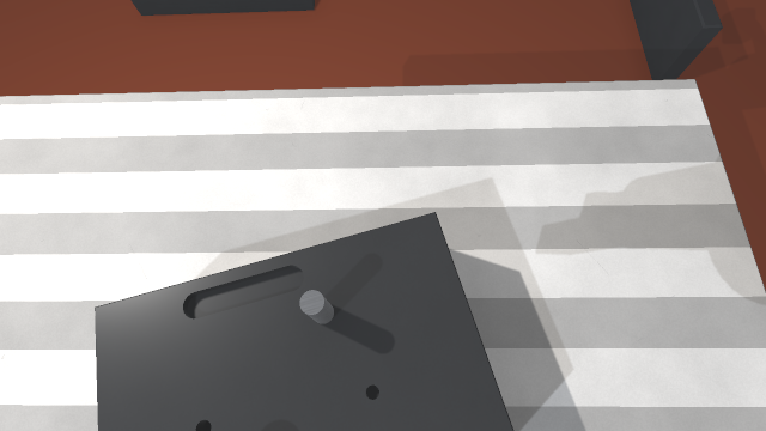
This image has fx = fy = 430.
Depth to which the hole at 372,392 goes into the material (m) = 0.004
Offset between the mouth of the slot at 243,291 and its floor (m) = 0.004
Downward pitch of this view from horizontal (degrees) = 68
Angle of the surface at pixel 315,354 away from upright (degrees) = 90
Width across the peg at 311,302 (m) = 0.008
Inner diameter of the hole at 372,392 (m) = 0.005
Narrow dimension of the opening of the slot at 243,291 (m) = 0.010
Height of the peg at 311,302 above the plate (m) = 0.022
